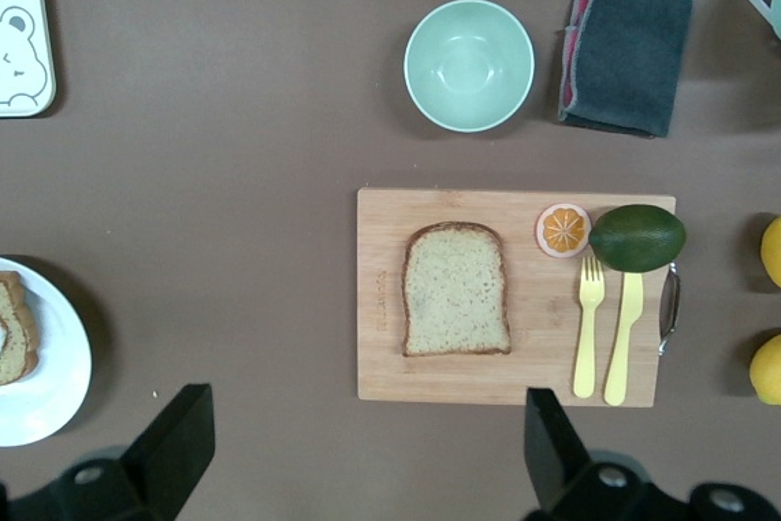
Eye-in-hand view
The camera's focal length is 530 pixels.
Q1. For the orange slice at (562, 226), what's the left/right correction for the gripper? Round it.
A1. 17 cm to the right.

Q2. gripper pushed 15 cm where it points... still short of the orange slice at (562, 226)? (yes/no)
A2. Yes.

Q3. In the direction the gripper is pointing, how far off is the cutting board at (545, 283)? Round it.
A3. 39 cm.

Q4. Tell me which way, left or right, the TCP should go for the cutting board at (545, 283).
A4. Right.

